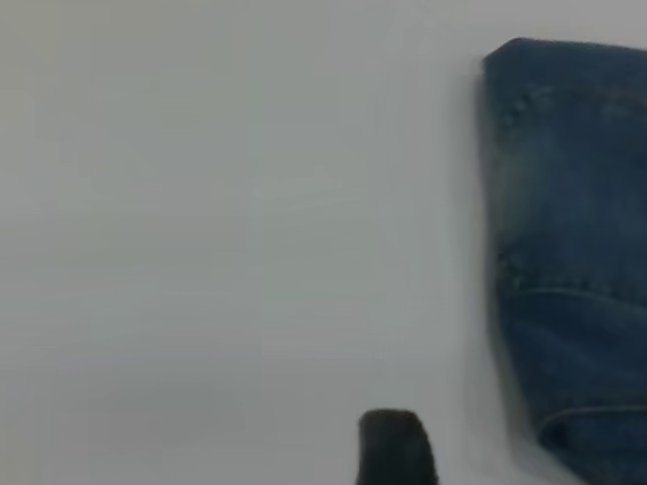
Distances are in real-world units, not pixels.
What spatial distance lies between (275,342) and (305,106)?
14.5cm

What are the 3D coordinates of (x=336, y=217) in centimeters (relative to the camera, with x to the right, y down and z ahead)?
(0.7, -1.3, 50.6)

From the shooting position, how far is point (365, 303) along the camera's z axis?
48.3 centimetres

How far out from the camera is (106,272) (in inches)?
18.54

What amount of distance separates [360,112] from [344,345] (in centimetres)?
14.3

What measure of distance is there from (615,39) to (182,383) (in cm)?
33.8

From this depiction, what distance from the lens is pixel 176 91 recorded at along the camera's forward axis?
20.98 inches

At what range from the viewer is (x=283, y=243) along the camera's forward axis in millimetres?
494

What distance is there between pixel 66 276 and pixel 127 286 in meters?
0.029

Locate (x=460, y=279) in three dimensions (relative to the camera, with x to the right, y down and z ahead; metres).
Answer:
(0.069, 0.019, 0.498)

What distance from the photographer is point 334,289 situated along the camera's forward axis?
485 millimetres

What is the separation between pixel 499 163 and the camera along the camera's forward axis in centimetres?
51.5

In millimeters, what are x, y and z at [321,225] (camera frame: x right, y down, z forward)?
(-1, -9, 503)

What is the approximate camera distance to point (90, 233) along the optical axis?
0.480 metres

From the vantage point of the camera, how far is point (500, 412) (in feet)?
1.526

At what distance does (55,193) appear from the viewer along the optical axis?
48.9 cm

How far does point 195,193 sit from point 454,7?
0.678 ft
